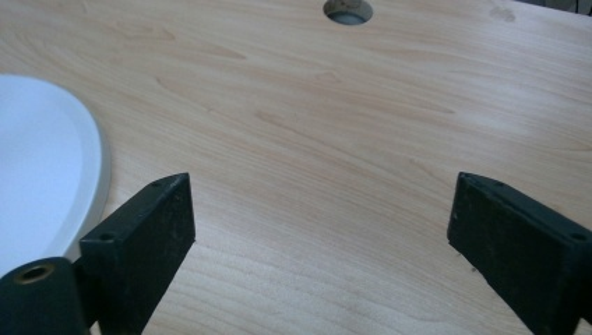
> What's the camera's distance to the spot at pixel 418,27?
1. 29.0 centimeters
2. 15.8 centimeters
1
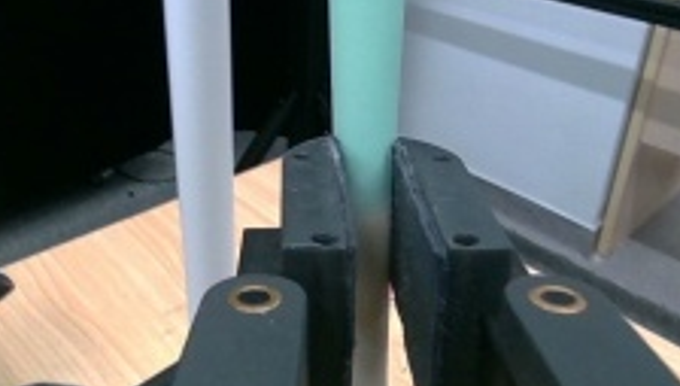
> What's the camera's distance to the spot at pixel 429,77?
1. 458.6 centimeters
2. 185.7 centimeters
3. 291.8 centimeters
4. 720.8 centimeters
2
